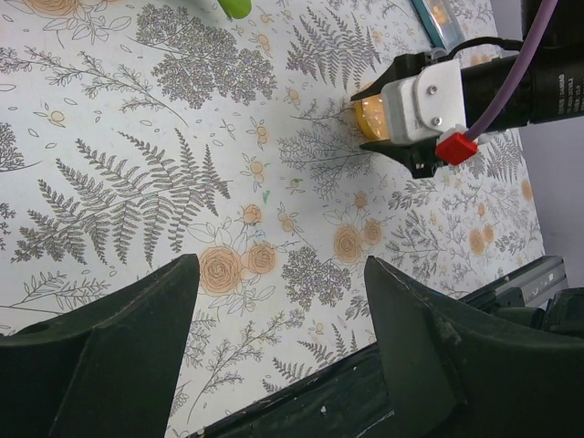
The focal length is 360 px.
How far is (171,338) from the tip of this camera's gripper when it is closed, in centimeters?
5.2

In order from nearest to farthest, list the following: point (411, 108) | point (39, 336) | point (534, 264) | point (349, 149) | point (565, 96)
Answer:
point (39, 336)
point (411, 108)
point (565, 96)
point (349, 149)
point (534, 264)

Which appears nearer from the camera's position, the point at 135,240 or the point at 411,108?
the point at 411,108

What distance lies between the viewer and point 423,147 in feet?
0.928

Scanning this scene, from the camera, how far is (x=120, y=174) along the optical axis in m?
0.259

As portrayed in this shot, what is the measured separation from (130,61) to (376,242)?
29.5 centimetres

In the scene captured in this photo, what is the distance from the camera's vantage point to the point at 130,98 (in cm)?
27.0

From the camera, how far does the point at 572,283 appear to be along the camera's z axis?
678 mm

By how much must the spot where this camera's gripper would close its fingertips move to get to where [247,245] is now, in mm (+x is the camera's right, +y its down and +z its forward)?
(-31, 2, 160)

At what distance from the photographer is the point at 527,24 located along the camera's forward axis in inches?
9.48

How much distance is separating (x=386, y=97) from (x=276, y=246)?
0.156 m

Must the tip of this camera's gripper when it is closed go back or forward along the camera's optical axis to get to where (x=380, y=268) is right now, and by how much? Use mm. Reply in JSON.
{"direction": "back", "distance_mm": 21}

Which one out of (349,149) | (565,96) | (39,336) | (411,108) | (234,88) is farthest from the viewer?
(349,149)

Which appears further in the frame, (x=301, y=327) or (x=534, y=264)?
(x=534, y=264)

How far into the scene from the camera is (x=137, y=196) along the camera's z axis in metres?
0.264

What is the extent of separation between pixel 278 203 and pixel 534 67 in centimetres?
22.2

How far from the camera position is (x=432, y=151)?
283 millimetres

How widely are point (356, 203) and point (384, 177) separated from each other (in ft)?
0.201

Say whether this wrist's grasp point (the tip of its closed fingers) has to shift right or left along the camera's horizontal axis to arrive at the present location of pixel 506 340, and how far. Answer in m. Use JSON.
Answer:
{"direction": "right", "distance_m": 0.042}

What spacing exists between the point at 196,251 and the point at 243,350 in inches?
3.57

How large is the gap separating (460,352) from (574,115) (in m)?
0.283

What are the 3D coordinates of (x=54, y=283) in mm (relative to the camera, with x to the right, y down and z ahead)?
(-148, 39, 228)

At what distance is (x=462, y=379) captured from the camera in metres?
0.069

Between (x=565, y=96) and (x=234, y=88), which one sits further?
(x=234, y=88)

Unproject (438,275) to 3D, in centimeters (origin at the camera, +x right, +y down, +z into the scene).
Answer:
(19.7, 6.8, 45.8)

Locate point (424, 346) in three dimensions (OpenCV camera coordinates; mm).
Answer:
(34, 30, 87)

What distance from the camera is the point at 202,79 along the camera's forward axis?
307 millimetres
